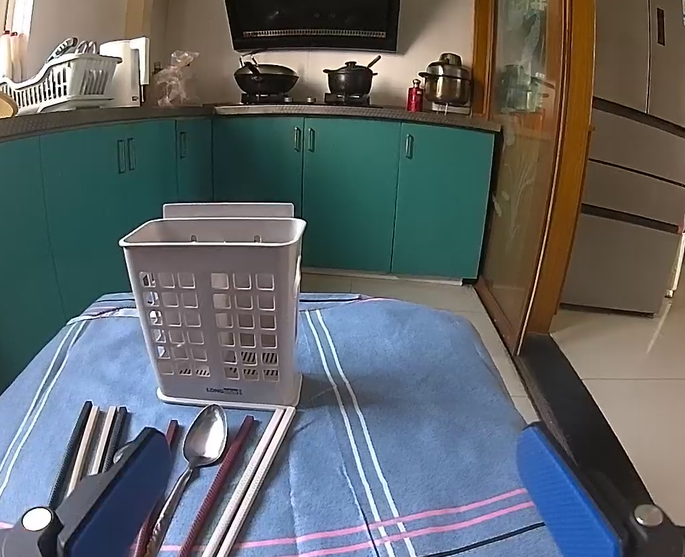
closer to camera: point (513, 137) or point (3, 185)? point (3, 185)
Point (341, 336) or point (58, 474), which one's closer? point (58, 474)
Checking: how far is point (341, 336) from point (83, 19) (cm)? 186
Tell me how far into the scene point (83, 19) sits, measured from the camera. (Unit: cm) 131
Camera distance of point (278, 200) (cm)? 188
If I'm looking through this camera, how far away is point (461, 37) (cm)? 200
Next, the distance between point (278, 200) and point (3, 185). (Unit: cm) 132
